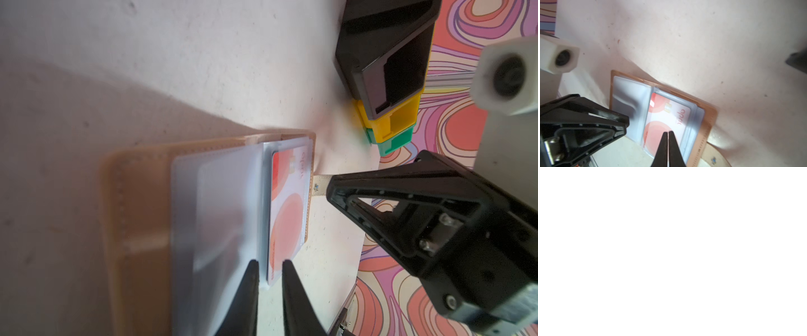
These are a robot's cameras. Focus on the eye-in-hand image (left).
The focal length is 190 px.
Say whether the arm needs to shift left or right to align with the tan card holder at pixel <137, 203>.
left
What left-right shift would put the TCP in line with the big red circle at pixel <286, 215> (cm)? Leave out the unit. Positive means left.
-1.4
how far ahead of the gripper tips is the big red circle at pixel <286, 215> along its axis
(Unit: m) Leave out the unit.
0.053
